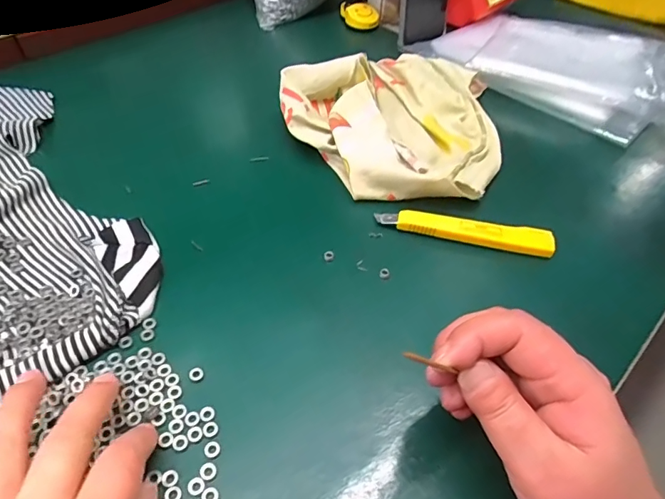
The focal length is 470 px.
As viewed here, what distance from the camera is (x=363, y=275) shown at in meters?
0.33

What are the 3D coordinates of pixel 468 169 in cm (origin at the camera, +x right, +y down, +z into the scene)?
(11.4, -6.7, 39.2)

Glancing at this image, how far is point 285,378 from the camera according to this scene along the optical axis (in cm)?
27.4

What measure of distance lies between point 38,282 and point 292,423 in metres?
0.20

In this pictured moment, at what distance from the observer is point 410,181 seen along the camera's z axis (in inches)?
14.25

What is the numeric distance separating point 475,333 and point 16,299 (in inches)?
11.06

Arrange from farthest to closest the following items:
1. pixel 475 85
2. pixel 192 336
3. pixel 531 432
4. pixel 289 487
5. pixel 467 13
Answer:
pixel 467 13, pixel 475 85, pixel 192 336, pixel 289 487, pixel 531 432

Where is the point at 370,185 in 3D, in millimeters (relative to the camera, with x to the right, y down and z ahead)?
(31, -51, 372)

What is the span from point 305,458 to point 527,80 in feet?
1.38

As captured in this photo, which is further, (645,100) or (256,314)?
(645,100)

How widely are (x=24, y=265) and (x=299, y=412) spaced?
0.707ft

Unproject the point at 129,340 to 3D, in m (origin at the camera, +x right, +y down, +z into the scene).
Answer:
(-0.123, 0.055, 0.283)

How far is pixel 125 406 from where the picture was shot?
0.26m

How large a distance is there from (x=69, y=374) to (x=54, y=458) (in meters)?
0.08

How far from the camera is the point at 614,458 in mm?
188

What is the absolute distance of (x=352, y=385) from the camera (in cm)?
27.3

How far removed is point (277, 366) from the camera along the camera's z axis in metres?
0.28

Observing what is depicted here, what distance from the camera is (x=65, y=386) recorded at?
0.848 ft

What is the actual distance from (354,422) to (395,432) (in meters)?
0.02

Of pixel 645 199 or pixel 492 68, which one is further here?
pixel 492 68

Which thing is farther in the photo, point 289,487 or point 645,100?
point 645,100

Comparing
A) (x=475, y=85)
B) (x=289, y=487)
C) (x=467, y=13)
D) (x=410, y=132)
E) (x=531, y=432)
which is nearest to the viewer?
(x=531, y=432)

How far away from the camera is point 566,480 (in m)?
0.19
